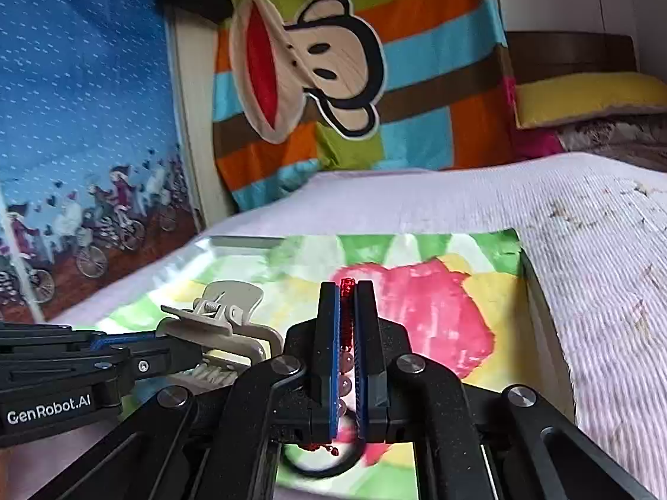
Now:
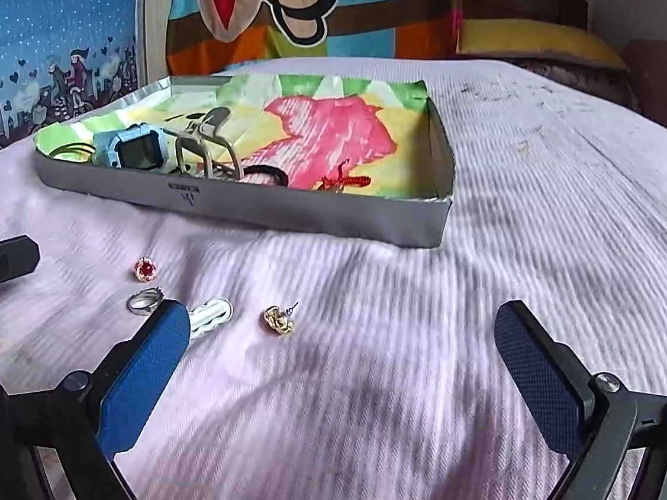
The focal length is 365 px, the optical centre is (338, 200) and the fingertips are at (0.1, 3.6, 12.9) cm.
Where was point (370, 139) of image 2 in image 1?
[461, 330]
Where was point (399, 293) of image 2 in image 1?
out of view
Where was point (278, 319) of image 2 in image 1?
out of view
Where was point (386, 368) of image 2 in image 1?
out of view
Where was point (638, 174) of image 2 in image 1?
out of view
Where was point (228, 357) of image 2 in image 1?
out of view
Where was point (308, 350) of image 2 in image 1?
out of view
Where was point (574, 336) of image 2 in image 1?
out of view
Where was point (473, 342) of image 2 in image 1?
out of view
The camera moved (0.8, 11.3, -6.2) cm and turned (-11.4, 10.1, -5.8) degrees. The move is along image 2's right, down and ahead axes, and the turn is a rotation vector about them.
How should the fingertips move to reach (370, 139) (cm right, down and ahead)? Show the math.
In image 1: (461, 330)
Lens distortion: too large to triangulate
Estimated depth: about 35.1 cm
Right of the camera = (x - centre x) * depth / focal length = (370 - 338) * 35.1 / 365 = 3.1 cm
Down from the camera = (y - centre y) * depth / focal length = (139 - 200) * 35.1 / 365 = -5.9 cm
Offset = (right, down, depth) - fingertips = (3.1, -5.9, 35.1) - (0.1, 3.6, 12.9) = (3.0, -9.5, 22.2) cm
If I closed now, would that point be between the fingertips? no
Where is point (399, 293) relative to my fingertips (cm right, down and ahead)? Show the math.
In image 1: out of view, so can't triangulate
Estimated depth: about 17.3 cm
Right of the camera: about 3.0 cm
Down from the camera: about 4.6 cm
Offset = (right, down, depth) - fingertips = (3.0, 4.6, 17.3) - (0.1, 3.6, 12.9) = (2.9, 1.0, 4.4) cm
If I closed now, would that point be between the fingertips? no
